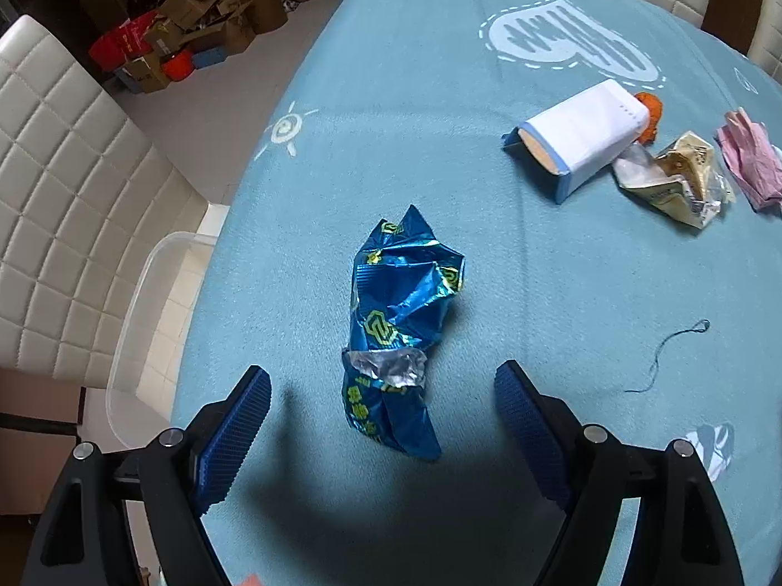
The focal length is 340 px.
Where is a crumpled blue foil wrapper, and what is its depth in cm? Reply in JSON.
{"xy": [399, 326], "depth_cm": 11.0}
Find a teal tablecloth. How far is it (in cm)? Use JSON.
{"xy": [438, 64], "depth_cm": 19.4}
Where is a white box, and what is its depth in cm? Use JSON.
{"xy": [583, 142], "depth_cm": 12.9}
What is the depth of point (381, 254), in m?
0.11
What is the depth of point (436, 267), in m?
0.11
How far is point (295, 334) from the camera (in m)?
0.14
